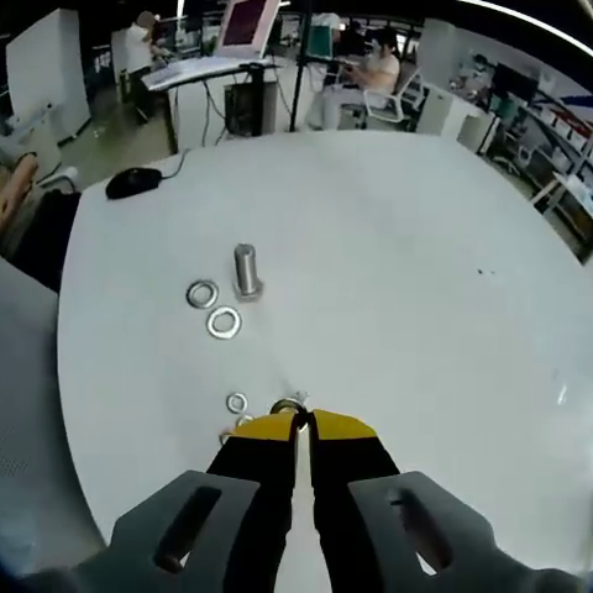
Which is closer: the black mouse, the small metal washer at (220, 311)?
The small metal washer is nearer the lens.
Judging by the image, how wide do you think the small metal washer at (220, 311) is? Round it.
Close to 0.04 meters.
